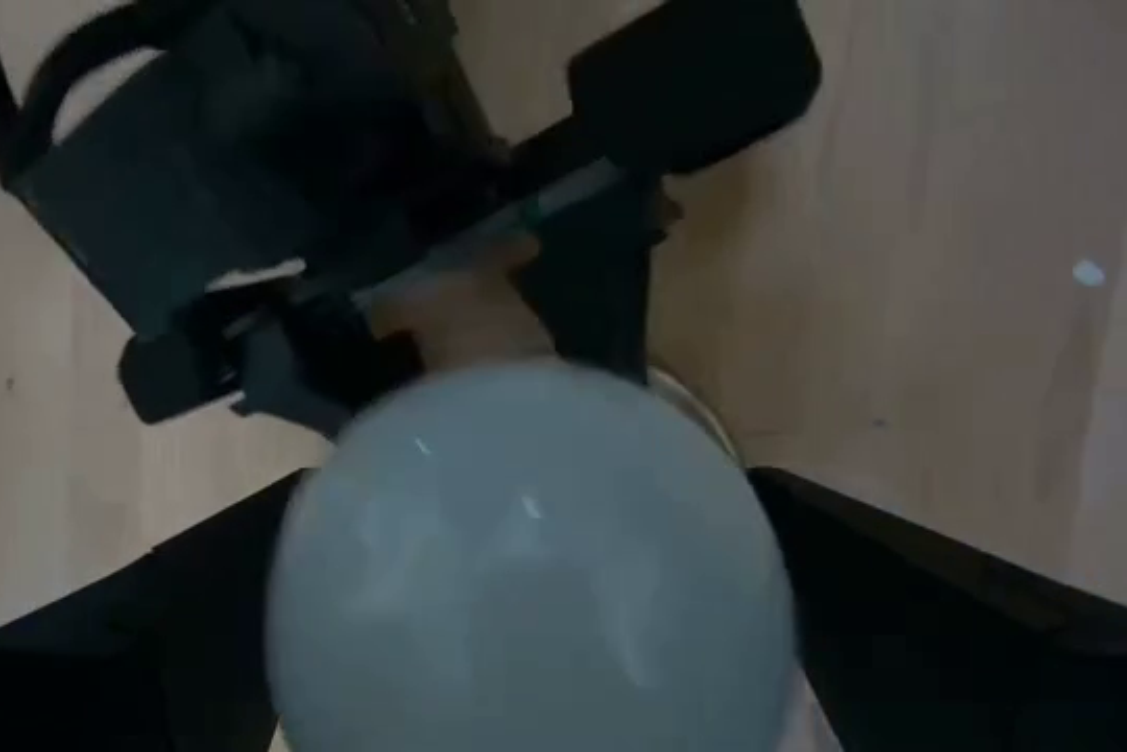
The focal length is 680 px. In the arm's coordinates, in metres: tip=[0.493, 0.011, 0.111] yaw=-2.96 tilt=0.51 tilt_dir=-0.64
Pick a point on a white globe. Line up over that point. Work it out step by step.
White globe: pixel (529, 602)
Spot straight below the gripper: (637, 444)
Offset right in the image ≈ 0.010 m (measured in the arm's xy plane; from this camera angle, the point appears left of the landing spot)
Offset up in the image ≈ -0.005 m
Image right, in the arm's axes = (cos(yaw), sin(yaw)) = (cos(-2.96), sin(-2.96)) = (-0.984, -0.181)
Image up, in the arm's axes = (-sin(yaw), cos(yaw)) = (0.181, -0.984)
Move = offset right · image right + offset up · image up = 0.010 · (-0.984, -0.181) + (-0.005) · (0.181, -0.984) = (-0.011, 0.003) m
Goal = tip + move = (0.493, 0.011) + (-0.011, 0.003) = (0.482, 0.014) m
Distance to move = √((-0.011)² + 0.003²) = 0.011 m
Lined up before moving (within 0.02 m)? 0.011 < 0.02, so yes
